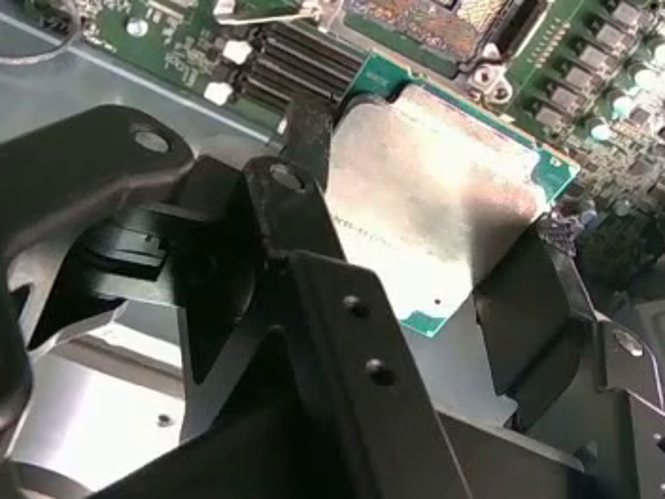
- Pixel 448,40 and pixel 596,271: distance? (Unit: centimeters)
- It's about 14cm.
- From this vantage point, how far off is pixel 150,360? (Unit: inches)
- Roughly 8in from the viewpoint.
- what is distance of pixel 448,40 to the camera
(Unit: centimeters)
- Looks like 30cm.
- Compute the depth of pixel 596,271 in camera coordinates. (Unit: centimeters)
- I'd estimate 37cm.
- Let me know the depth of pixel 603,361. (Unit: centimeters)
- I'd estimate 11cm.
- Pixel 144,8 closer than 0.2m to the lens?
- no
